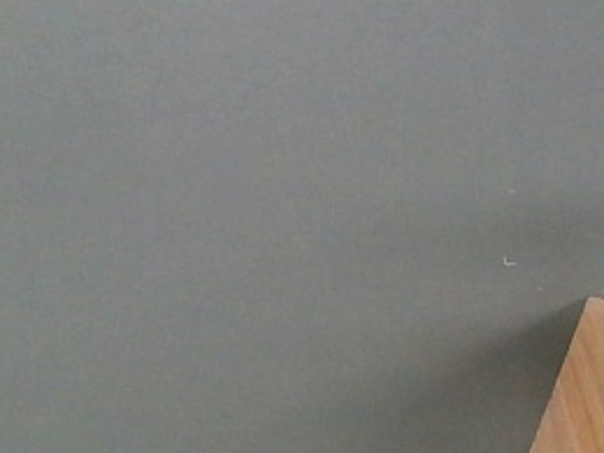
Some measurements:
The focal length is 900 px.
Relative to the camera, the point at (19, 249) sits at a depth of 59 cm.
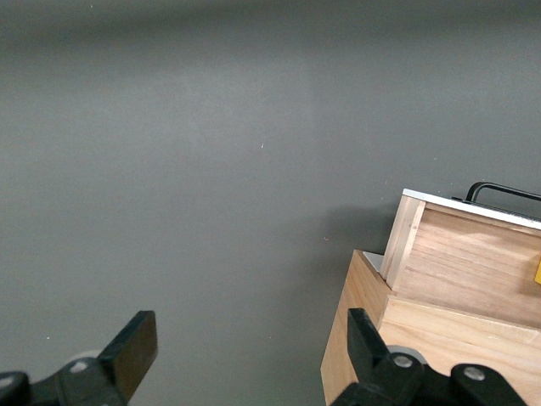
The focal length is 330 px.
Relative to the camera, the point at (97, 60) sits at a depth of 57 cm.
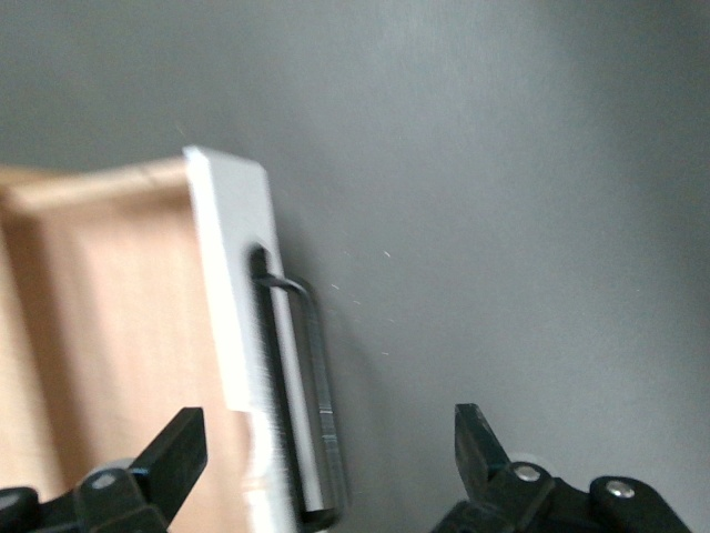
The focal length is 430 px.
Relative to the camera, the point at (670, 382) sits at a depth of 37 cm.
